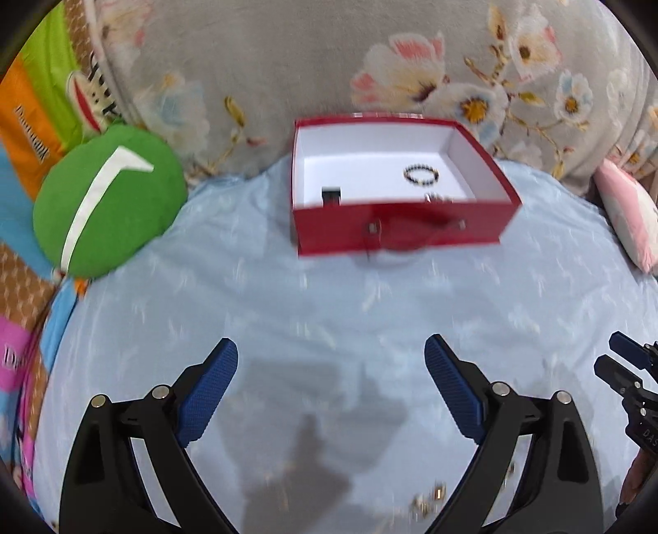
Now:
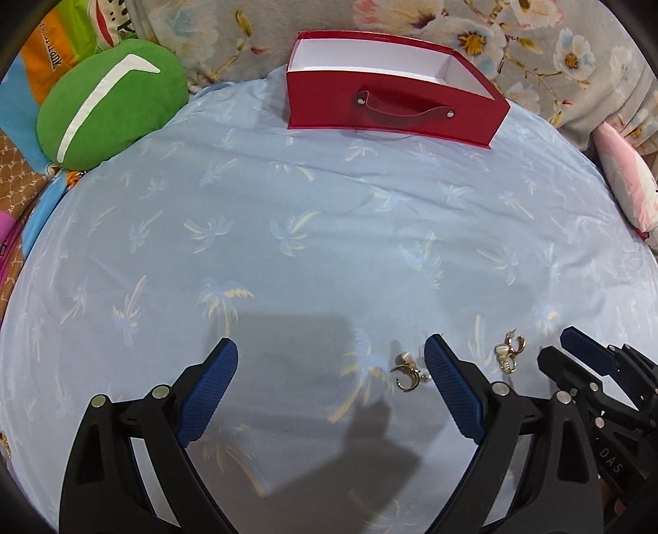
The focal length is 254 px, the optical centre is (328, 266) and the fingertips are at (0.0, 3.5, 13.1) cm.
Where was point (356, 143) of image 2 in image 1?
[370, 277]
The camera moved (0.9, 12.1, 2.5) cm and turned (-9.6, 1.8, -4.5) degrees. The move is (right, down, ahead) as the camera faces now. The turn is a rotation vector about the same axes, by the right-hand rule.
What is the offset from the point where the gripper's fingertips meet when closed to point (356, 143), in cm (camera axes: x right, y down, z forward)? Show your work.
Match in image 1: (370, 277)
Lens distortion: too large to triangulate
Depth ≈ 29.2 cm
Right of the camera ≈ 3.5 cm
Down from the camera ≈ -15.6 cm
From the fingertips = (right, down, depth) − fingertips = (3.5, -15.6, 29.2) − (0.0, 3.5, 13.1) = (3.5, -19.1, 16.1) cm
Between the fingers? no
